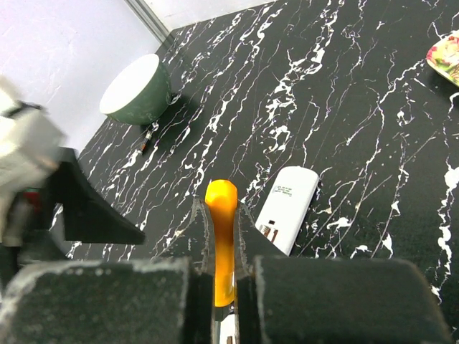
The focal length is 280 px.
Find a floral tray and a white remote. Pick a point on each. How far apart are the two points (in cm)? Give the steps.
Floral tray: at (442, 57), depth ≈ 28.8 cm
White remote: at (284, 209), depth ≈ 27.9 cm
Gap across the image ≈ 22.7 cm
Depth gap = 28.8 − 27.9 = 0.9 cm
Total distance = √(gap across the image² + depth gap²) = √(22.7² + 0.9²) = 22.7 cm
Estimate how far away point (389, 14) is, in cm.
37.3
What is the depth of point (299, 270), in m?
0.04
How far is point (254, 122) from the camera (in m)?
0.40
